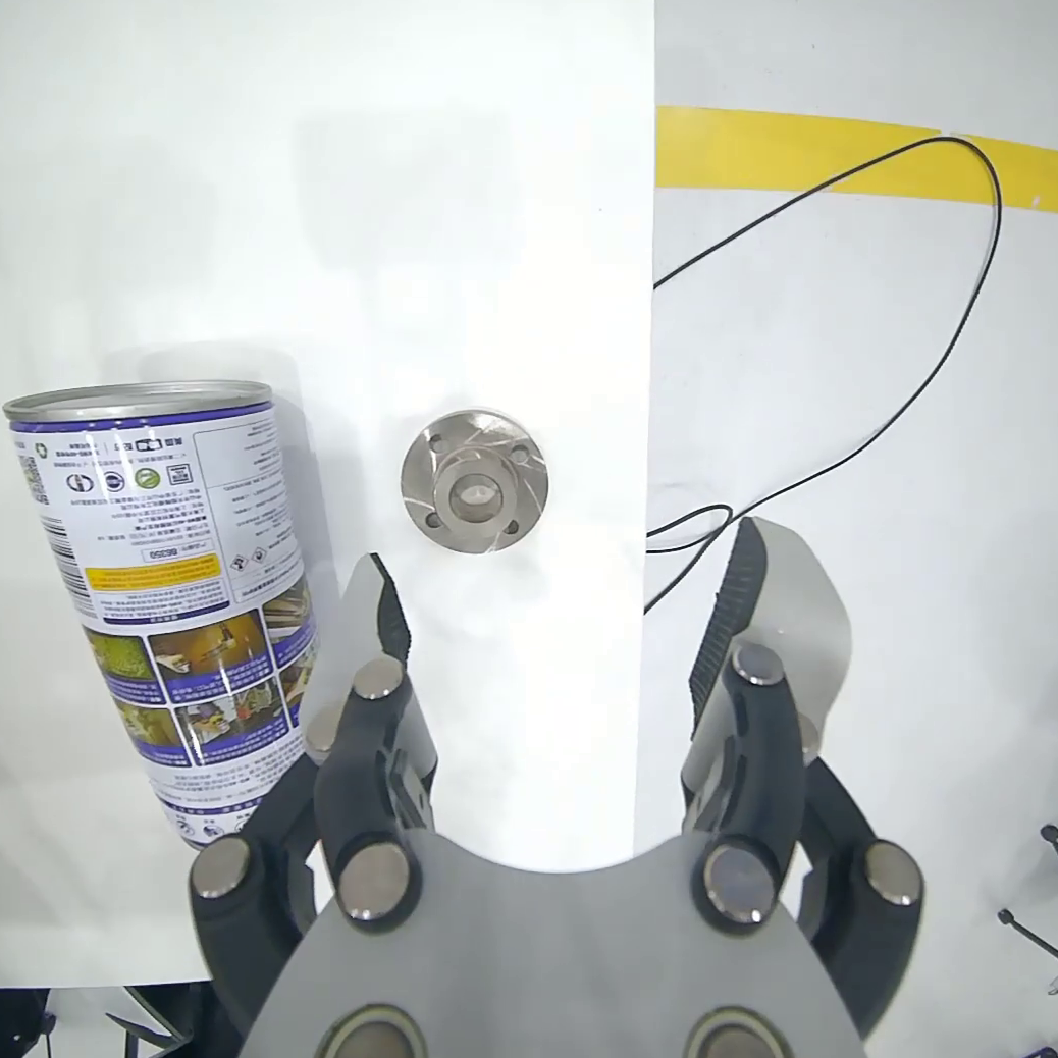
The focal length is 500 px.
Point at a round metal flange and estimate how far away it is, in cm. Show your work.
Pixel: (475, 485)
Endpoints: (403, 495), (545, 467)
Size in pixels = √((545 − 403)² + (495 − 467)²) = 145 px
Real size ≈ 5.3 cm
Distance from the camera = focal length × real size / size in pixels = 500 × 5.3 / 145 = 18.3 cm
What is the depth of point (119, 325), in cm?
15.1
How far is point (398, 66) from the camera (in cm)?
13.9
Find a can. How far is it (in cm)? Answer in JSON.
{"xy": [158, 489], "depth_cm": 11.8}
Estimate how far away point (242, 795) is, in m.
0.162
